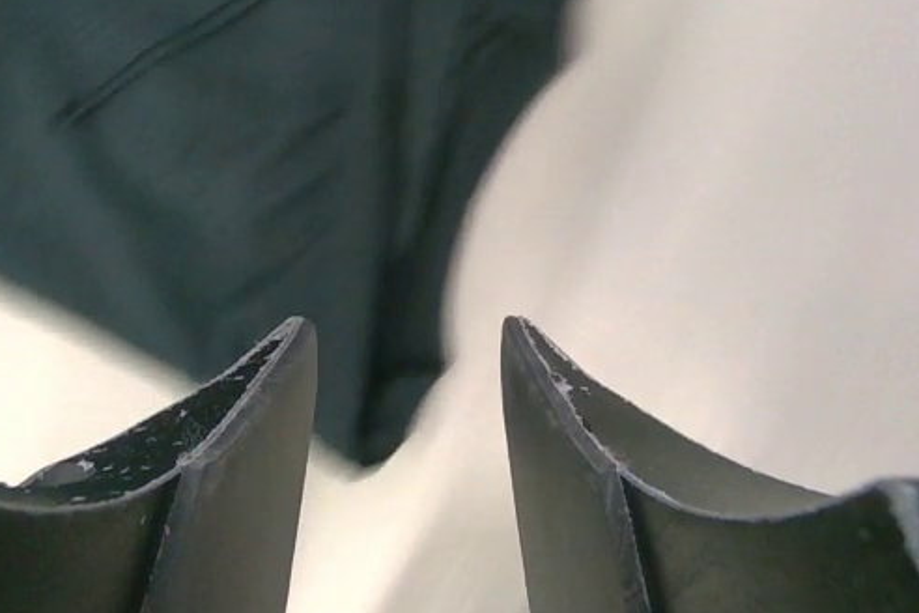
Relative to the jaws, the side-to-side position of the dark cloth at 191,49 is 0.085 metres to the left.
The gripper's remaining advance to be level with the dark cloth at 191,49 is 0.153 metres.
